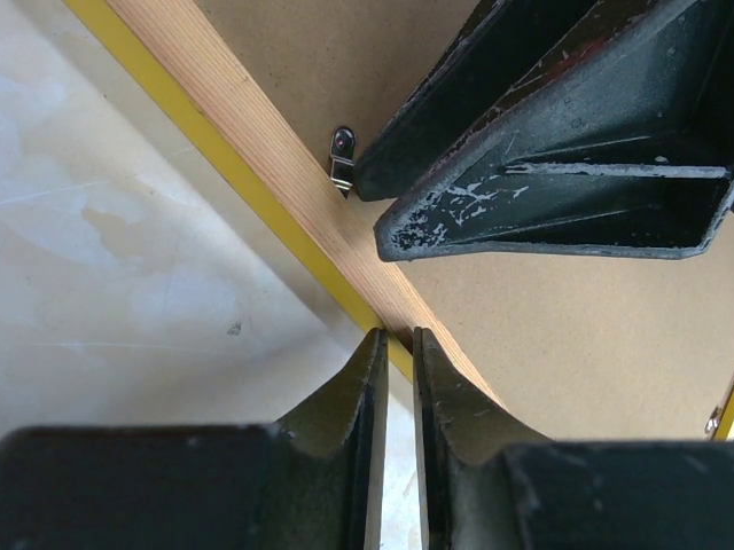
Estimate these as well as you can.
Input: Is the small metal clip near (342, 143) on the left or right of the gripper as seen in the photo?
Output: Left for the small metal clip near (342, 143).
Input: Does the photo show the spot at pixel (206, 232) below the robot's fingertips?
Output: No.
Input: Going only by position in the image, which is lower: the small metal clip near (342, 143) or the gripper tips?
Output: In the image, the gripper tips appear lower than the small metal clip near (342, 143).
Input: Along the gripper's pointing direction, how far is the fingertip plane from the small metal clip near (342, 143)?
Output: It's 37 millimeters.
